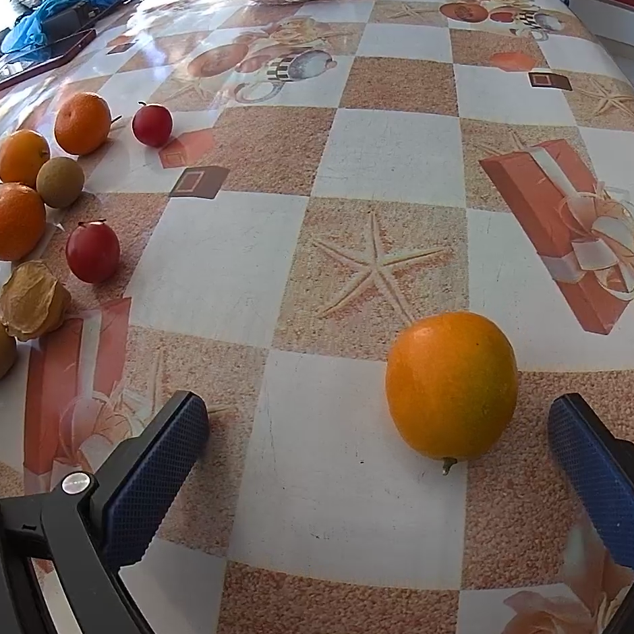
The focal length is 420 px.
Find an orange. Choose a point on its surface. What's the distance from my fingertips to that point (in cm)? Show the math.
Where the fingertips would meet: pixel (380, 388), depth ~ 12.9 cm
Orange: pixel (452, 386), depth ~ 8.8 cm
Forward = object depth - fingertip depth = 8.8 - 12.9 = -4.1 cm
Right of the fingertips ~ 1.5 cm
Down from the fingertips ~ -1.2 cm
Total distance = sqrt(forward**2 + right**2 + down**2) = sqrt((-4.1)**2 + 1.5**2 + (-1.2)**2) = 4.5 cm
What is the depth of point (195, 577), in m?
0.080
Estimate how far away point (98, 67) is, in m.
0.255
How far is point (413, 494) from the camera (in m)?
0.097
